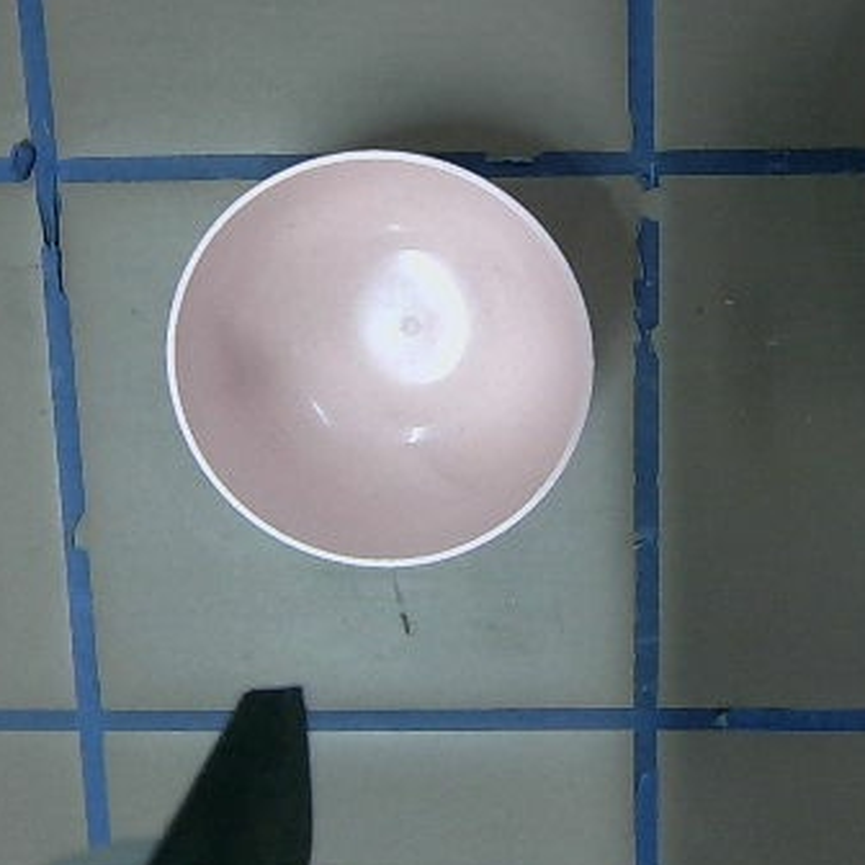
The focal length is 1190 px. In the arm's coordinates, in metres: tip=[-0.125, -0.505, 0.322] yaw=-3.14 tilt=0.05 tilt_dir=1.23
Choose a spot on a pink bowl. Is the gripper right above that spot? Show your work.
Pink bowl: pixel (377, 348)
Spot straight below the gripper: (616, 305)
Offset right in the picture ≈ -0.096 m
Offset up in the picture ≈ -0.016 m
Picture right, in the arm's axes = (cos(yaw), sin(yaw)) = (cos(-3.14), sin(-3.14)) = (-1.000, -0.002)
Picture up, in the arm's axes = (-sin(yaw), cos(yaw)) = (0.002, -1.000)
Move = offset right · picture right + offset up · picture up = -0.096 · (-1.000, -0.002) + (-0.016) · (0.002, -1.000) = (0.096, 0.016) m
New position = tip + move = (-0.125, -0.505) + (0.096, 0.016) = (-0.029, -0.489) m
Distance to move = √(0.096² + 0.016²) = 0.097 m
Lined up (within 0.02 m)? 0.097 ≥ 0.02, so no
